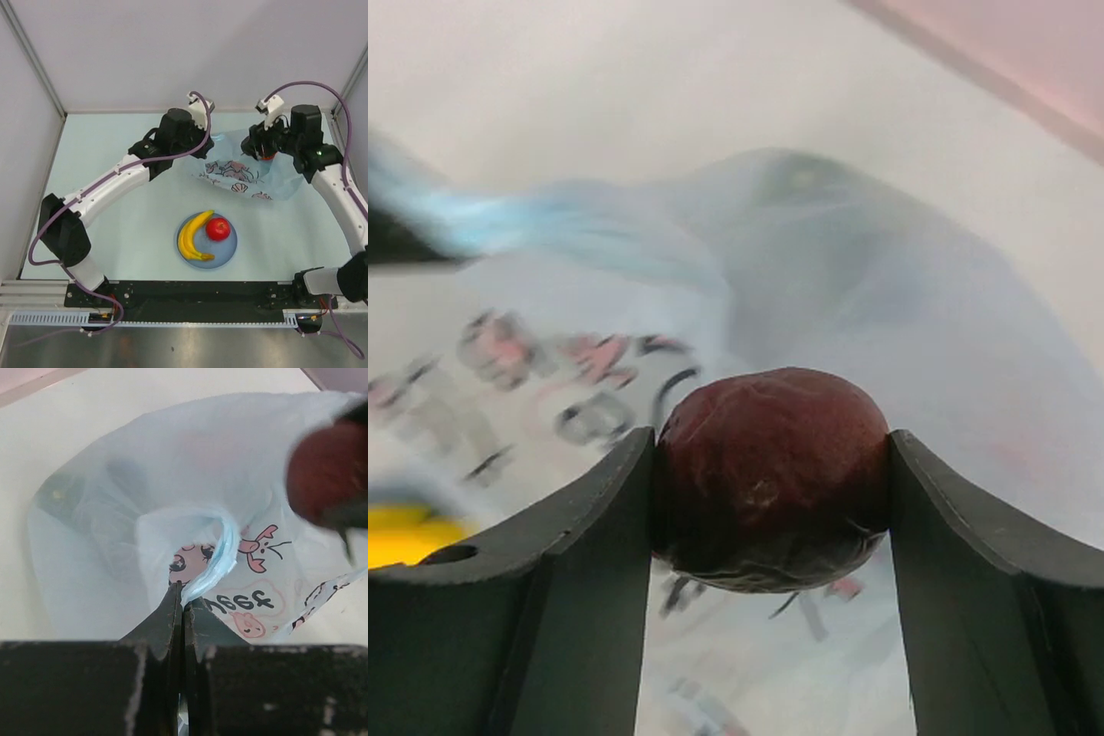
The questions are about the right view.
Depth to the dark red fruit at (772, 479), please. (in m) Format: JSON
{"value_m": 0.135}

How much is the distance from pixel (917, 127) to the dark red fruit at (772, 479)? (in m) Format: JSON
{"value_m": 0.426}

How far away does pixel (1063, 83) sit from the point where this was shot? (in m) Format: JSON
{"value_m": 0.457}

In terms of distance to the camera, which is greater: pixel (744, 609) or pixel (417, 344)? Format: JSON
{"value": "pixel (417, 344)"}

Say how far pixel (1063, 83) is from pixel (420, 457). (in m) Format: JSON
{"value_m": 0.550}

